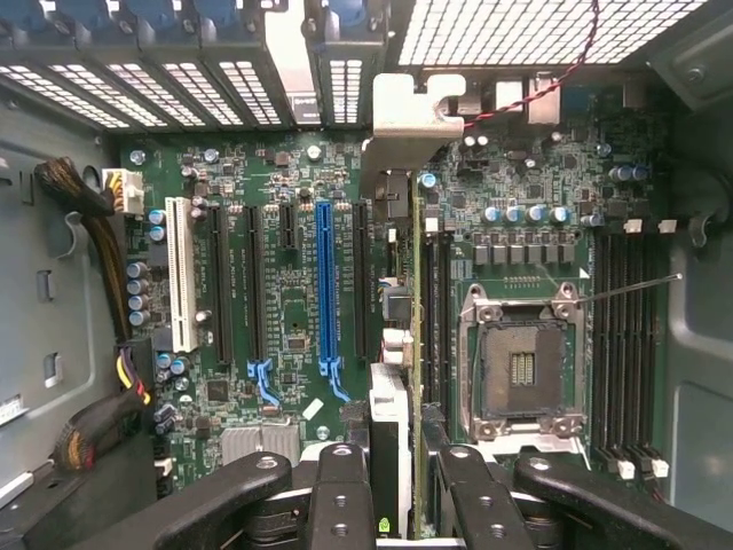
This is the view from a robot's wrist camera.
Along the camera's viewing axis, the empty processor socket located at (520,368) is 27.0 centimetres out.
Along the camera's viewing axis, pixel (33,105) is 19.5 centimetres out.
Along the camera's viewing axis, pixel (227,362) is 26.1 centimetres out.
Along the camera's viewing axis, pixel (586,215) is 26.7 centimetres out.
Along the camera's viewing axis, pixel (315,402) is 26.8 centimetres out.
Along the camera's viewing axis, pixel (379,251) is 26.3 centimetres out.
